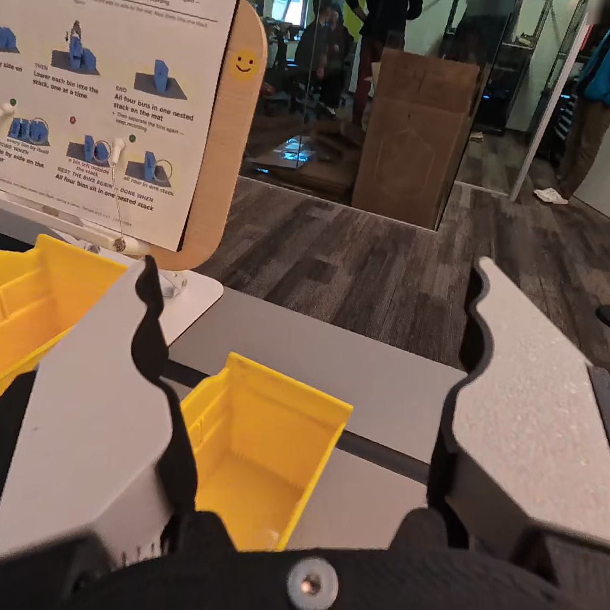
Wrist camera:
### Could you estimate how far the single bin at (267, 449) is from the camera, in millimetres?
About 367 mm.

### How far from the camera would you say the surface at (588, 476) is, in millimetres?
About 66 mm.

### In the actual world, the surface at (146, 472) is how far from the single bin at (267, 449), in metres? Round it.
About 0.31 m.

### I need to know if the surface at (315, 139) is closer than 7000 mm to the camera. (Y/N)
Y.

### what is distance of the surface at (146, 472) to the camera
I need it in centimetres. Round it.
About 7 cm.

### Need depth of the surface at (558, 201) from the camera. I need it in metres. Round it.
About 3.65 m.

